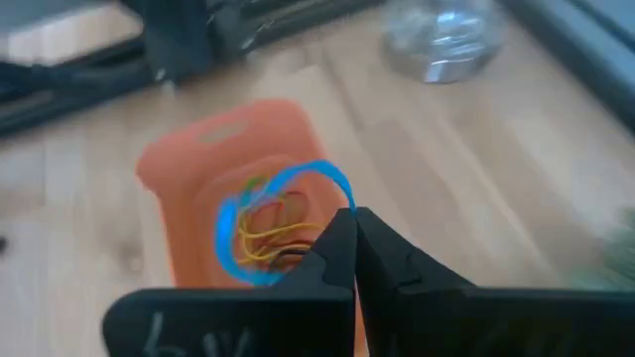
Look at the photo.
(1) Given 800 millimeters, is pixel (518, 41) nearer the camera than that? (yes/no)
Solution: Yes
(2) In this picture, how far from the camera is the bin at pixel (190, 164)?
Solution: ~292 millimeters
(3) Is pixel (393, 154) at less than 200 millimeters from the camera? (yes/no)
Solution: No
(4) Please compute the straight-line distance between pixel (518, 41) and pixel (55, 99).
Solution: ~536 millimeters
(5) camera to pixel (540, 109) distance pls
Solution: ~330 millimeters
